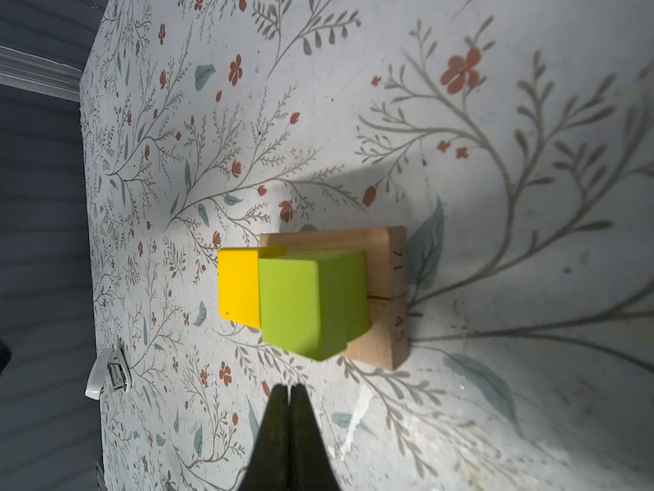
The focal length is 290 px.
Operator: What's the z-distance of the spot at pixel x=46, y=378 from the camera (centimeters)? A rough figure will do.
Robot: 49 cm, roughly.
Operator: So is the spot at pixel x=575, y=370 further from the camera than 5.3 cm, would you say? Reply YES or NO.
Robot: YES
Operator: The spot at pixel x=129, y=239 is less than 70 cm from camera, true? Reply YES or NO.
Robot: YES
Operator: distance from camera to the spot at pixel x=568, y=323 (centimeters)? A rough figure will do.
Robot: 9 cm, roughly.
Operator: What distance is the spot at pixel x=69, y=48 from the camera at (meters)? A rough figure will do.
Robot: Roughly 0.47 m from the viewpoint.
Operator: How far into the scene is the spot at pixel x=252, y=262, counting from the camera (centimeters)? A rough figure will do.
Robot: About 11 cm from the camera.
